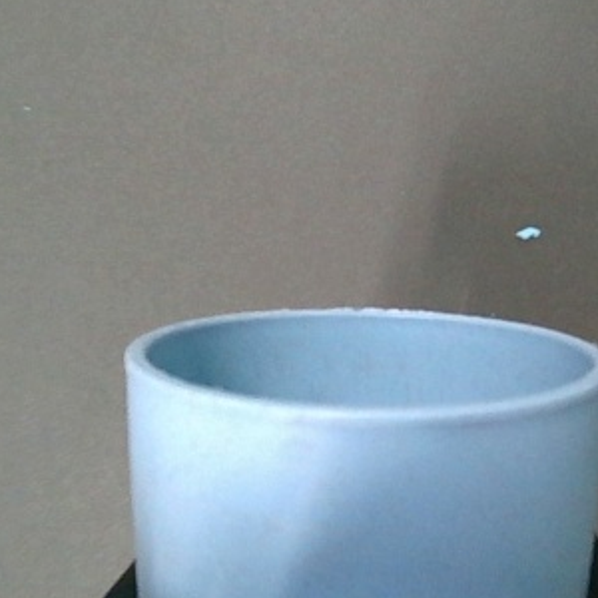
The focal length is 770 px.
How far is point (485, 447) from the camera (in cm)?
9.4
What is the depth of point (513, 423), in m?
0.096
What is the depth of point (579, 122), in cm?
24.0
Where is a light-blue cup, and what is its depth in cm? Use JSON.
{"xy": [369, 483], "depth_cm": 9.1}
